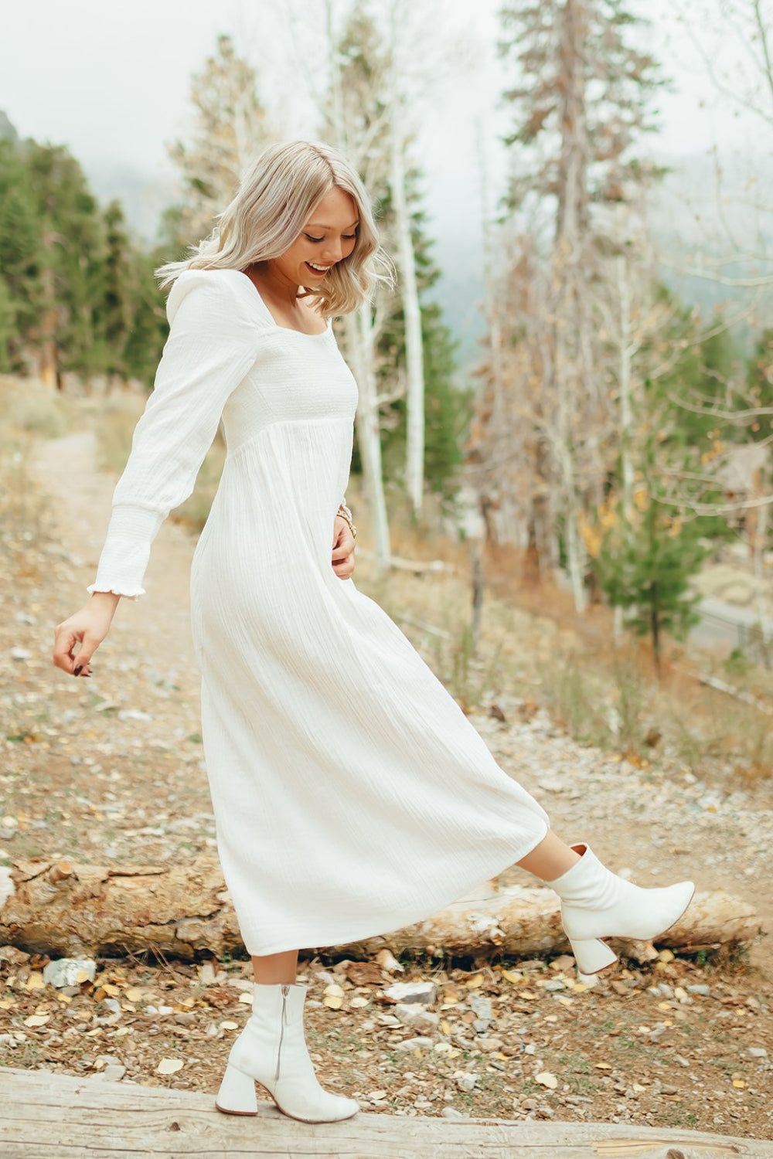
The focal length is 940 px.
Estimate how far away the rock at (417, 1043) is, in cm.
267.4
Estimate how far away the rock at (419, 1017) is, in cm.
279.1
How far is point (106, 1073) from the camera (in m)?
2.365
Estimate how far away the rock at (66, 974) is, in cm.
277.0
